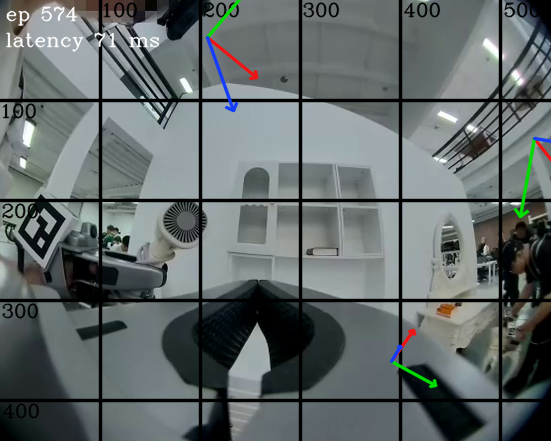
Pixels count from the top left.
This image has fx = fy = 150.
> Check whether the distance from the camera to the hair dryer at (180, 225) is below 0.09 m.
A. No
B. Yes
A. No
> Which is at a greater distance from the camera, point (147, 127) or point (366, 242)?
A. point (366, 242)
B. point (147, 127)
B. point (147, 127)
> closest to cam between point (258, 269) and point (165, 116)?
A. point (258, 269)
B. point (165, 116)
A. point (258, 269)
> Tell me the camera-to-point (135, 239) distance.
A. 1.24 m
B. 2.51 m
A. 1.24 m
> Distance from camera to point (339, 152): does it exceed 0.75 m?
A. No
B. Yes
B. Yes
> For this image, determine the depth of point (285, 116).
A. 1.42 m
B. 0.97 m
A. 1.42 m
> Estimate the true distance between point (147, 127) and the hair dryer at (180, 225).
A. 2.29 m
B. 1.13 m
A. 2.29 m
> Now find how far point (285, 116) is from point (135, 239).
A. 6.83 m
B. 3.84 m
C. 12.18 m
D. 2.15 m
D. 2.15 m
